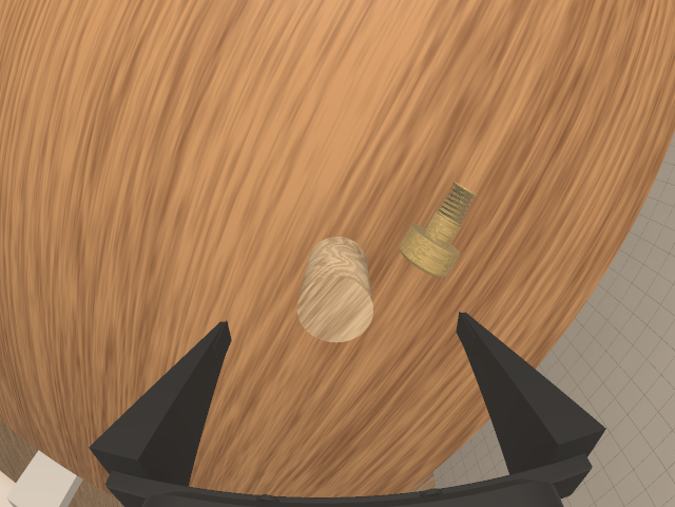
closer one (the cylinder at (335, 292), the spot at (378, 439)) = cylinder at (335, 292)
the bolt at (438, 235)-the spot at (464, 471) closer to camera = bolt at (438, 235)
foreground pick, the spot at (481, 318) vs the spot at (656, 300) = spot at (481, 318)
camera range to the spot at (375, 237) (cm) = 19.6
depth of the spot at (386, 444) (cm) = 26.3
